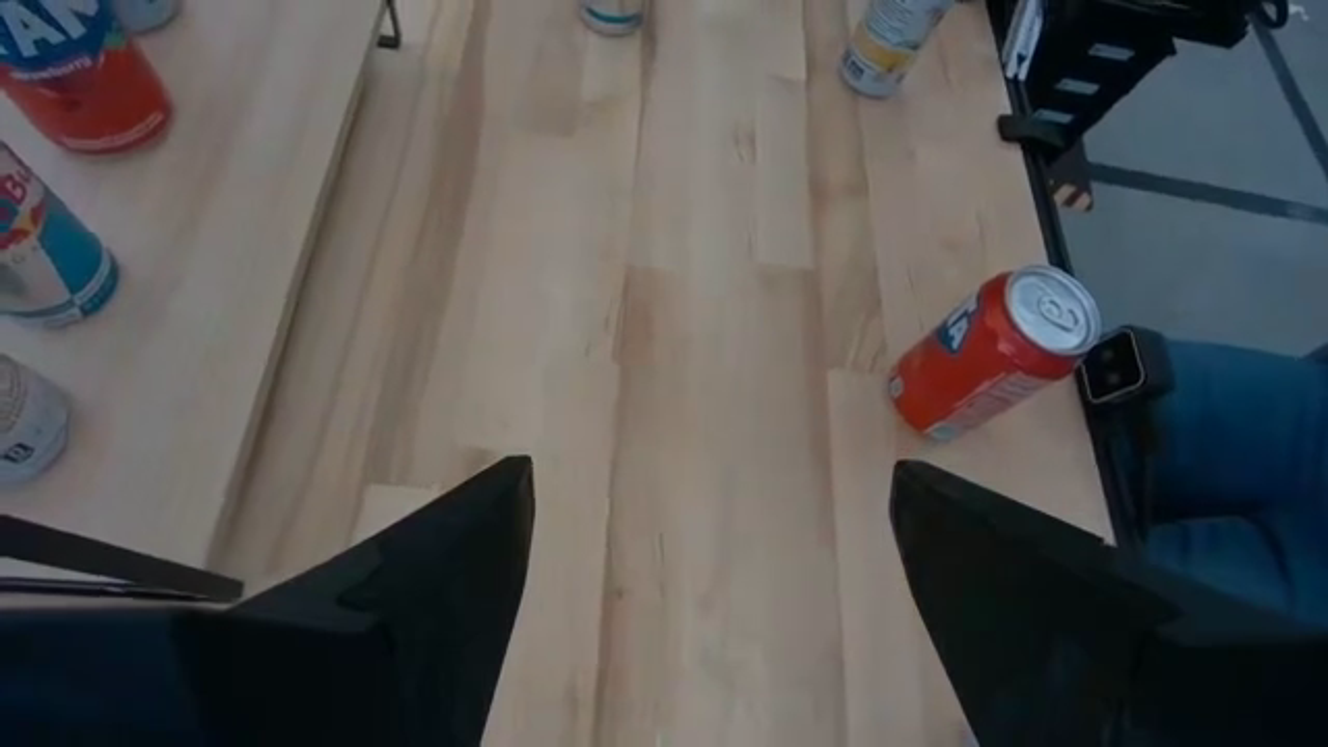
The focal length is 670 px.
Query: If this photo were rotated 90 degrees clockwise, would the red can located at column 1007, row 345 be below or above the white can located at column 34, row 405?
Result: below
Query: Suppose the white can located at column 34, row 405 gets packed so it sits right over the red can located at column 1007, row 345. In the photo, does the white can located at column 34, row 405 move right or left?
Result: right
